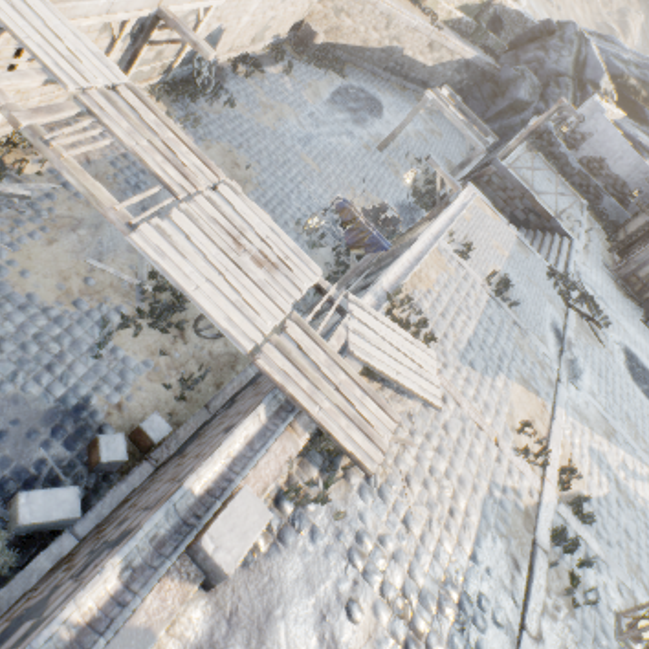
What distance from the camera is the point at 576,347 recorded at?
1468 centimetres

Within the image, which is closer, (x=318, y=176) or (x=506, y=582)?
(x=506, y=582)

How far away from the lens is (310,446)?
7193 mm

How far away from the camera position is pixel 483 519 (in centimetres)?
865

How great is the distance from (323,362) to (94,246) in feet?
19.1

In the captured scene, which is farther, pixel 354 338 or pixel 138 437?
pixel 138 437

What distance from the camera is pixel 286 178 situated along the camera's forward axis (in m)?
17.1

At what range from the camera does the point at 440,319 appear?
36.5ft

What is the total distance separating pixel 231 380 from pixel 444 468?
427 cm

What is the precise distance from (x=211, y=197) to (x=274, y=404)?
3.11 meters

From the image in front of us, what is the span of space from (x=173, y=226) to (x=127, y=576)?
403 centimetres

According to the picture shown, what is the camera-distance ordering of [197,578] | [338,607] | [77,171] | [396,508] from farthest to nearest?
[396,508], [77,171], [338,607], [197,578]

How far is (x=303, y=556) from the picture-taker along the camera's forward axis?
21.3 ft

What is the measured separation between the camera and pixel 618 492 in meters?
11.7

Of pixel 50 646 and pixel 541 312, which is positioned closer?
pixel 50 646

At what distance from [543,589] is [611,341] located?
1007cm

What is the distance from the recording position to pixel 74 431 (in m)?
9.19

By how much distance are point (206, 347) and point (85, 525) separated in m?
4.11

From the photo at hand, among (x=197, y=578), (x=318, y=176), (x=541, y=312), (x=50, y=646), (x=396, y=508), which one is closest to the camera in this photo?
(x=50, y=646)

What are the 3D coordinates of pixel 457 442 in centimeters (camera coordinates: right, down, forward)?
(205, 173, 927)

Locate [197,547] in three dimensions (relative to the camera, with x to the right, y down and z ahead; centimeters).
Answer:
(-108, 185, 544)

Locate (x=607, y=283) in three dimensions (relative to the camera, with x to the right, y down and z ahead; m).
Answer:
(9.87, -1.51, 20.07)

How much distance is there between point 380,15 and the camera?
25.0 metres
